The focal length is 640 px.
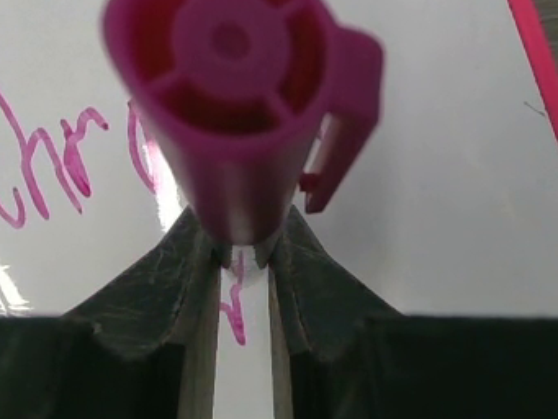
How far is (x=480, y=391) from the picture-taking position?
0.033m

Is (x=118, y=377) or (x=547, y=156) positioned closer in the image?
(x=118, y=377)

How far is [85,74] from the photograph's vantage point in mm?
186

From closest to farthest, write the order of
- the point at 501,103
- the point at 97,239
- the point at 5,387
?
the point at 5,387 < the point at 501,103 < the point at 97,239

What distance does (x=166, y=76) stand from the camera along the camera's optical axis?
57 mm

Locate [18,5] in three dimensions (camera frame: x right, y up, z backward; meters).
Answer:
(-0.078, 0.061, -0.183)

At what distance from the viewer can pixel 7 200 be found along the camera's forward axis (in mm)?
200

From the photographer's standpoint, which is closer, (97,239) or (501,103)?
(501,103)

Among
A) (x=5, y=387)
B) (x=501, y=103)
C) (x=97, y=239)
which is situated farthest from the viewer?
(x=97, y=239)

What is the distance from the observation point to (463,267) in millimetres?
192

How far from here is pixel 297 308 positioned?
8.7cm

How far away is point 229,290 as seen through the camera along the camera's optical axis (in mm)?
203

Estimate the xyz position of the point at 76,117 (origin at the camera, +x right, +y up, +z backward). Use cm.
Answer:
(-6.2, 2.8, -19.0)

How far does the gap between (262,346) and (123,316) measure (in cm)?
12.9

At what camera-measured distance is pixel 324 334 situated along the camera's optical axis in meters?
0.076

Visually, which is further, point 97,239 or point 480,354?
point 97,239

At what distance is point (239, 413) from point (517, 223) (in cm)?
10.5

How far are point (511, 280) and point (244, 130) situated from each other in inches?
6.03

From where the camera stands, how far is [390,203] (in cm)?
18.8

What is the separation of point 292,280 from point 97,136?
4.51 inches

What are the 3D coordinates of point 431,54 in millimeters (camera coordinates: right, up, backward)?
(42, 43, -175)

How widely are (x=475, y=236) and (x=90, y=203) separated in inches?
4.56

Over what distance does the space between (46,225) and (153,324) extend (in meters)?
0.136
